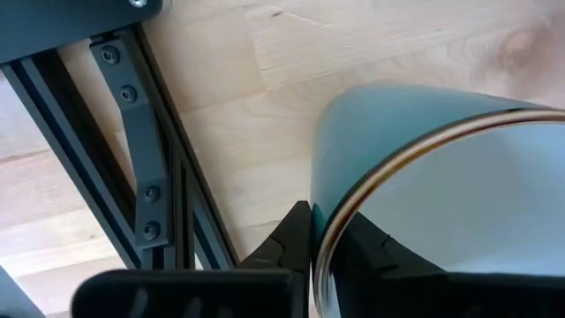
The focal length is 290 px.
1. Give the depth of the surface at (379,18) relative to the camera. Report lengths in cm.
15.9
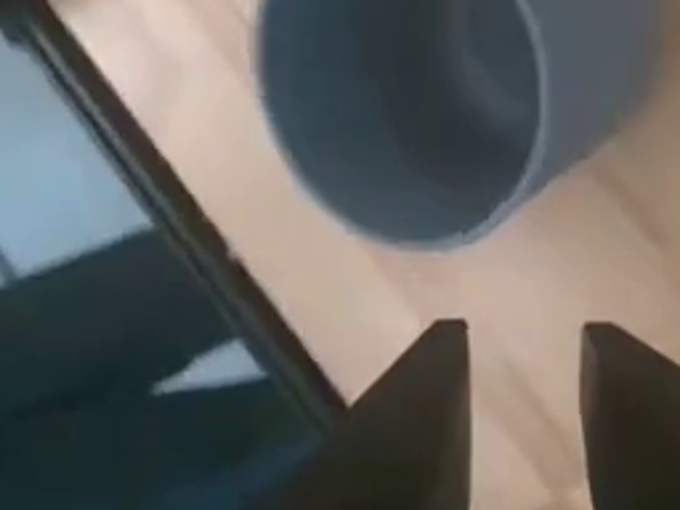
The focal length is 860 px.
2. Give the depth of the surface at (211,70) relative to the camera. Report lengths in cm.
37.0
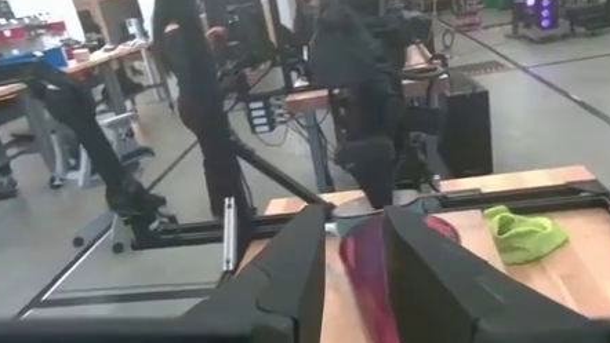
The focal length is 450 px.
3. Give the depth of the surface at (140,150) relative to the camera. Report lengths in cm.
304.0
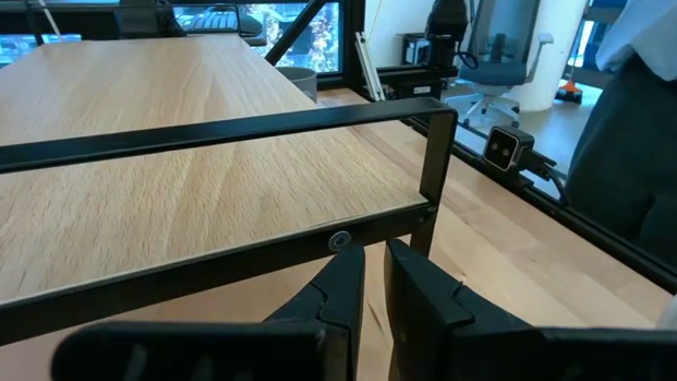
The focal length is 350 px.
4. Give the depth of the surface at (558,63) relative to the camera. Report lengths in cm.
251.4
